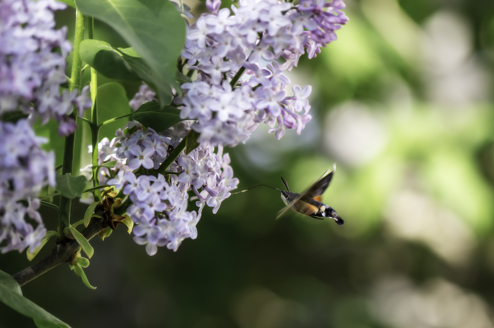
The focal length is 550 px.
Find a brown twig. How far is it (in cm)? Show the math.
Location: (59, 253)
Edges: (17, 281), (105, 221)
Size in the image = sqrt((105 - 17)**2 + (281 - 221)**2) = 107 px
Real size ~ 5.2 cm
Distance from the camera = focal length * real size / size in the image = 550 * 5.2 / 107 = 26.7 cm
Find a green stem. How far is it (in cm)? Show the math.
Location: (72, 137)
Edges: (62, 232), (80, 11)
Size in the image = sqrt((80 - 62)**2 + (232 - 11)**2) = 222 px
Real size ~ 10.7 cm
Distance from the camera = focal length * real size / size in the image = 550 * 10.7 / 222 = 26.5 cm
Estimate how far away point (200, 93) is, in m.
0.240
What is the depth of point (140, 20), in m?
0.242
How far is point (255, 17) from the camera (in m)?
0.232
